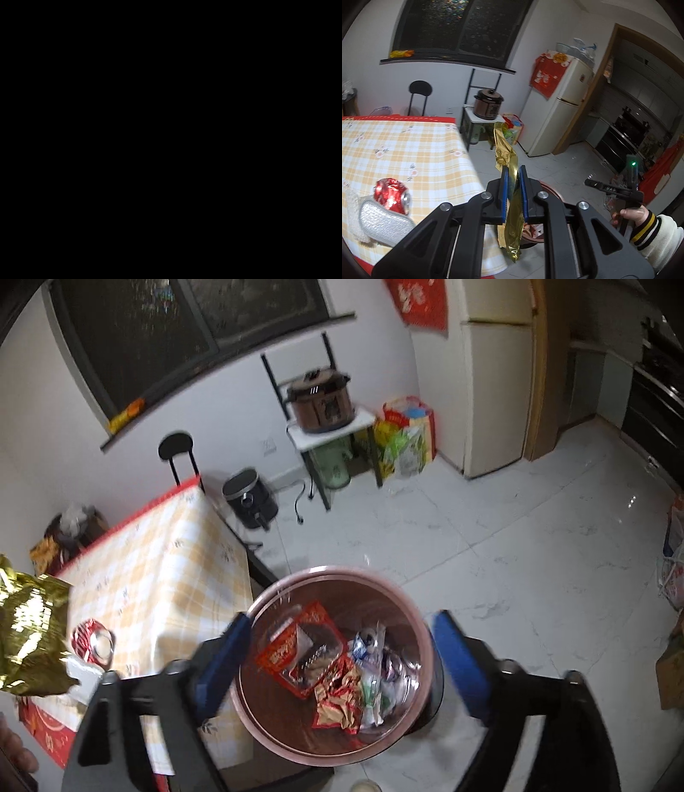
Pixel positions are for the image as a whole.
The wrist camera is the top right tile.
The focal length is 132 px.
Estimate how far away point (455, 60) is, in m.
1.081
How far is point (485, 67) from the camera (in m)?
1.300
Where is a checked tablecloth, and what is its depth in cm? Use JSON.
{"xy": [406, 150], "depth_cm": 35.5}
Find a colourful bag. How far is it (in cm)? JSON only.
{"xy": [513, 128], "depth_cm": 167.1}
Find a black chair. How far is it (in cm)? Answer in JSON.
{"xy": [421, 87], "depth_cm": 80.0}
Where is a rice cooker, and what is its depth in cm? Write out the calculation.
Pixel: (488, 106)
Endpoints: (481, 118), (492, 88)
Size in the image = √((492 - 481)² + (118 - 88)²) = 32 px
Physical size ≈ 31.6 cm
Distance = focal length × physical size / size in the image = 132 × 31.6 / 32 = 130.3 cm
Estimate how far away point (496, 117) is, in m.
1.395
